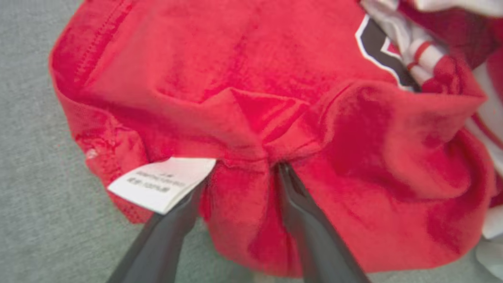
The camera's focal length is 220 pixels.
Q: what length is the white label at pixel (157, 183)
A: Probably 1.5 in.
Q: Check which of the garment at pixel (254, 84) and the white label at pixel (157, 183) is farther from the camera.
A: The garment is more distant.
